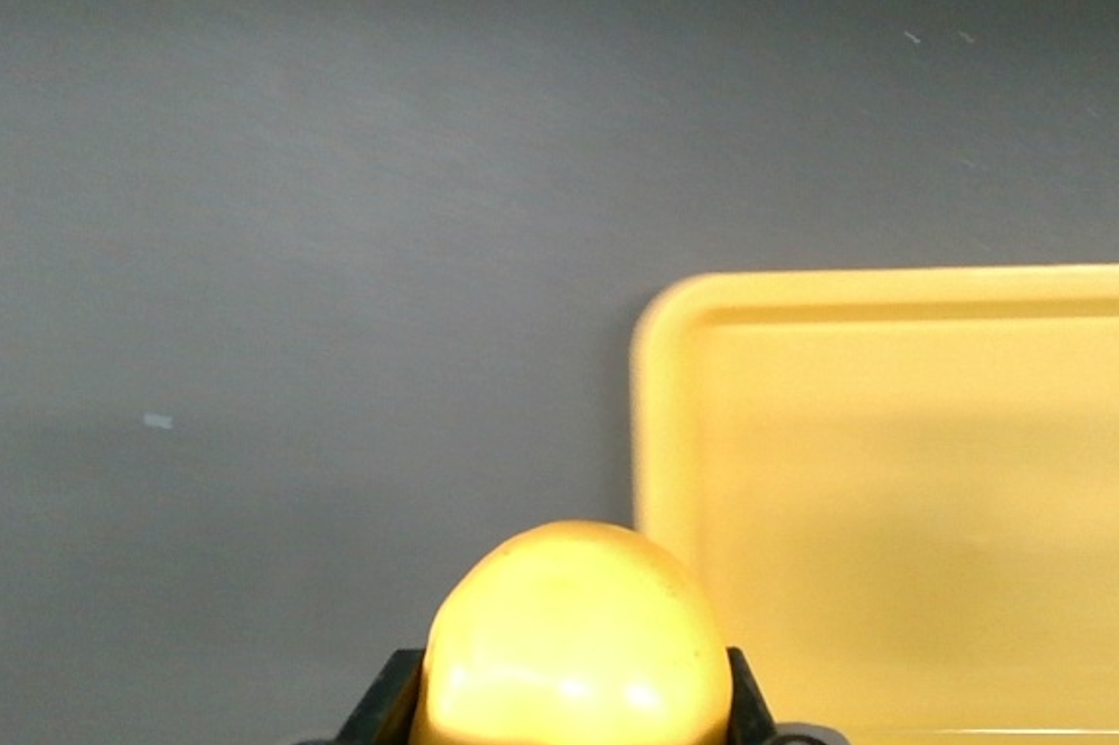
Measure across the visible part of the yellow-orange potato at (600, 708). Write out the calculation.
Real size: about 5.8 cm
Endpoints: (419, 701), (727, 714)
Size in pixels = sqrt((727 - 419)^2 + (714 - 701)^2) = 308 px
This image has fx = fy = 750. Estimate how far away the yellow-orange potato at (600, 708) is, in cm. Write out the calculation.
Depth = focal length * real size / size in pixels = 750 * 5.8 / 308 = 14.1 cm
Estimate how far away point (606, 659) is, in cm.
13.4
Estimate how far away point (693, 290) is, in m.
0.33
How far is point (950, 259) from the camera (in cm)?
34.3
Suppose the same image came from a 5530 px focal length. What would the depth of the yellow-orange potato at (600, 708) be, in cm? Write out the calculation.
Depth = focal length * real size / size in pixels = 5530 * 5.8 / 308 = 104.1 cm
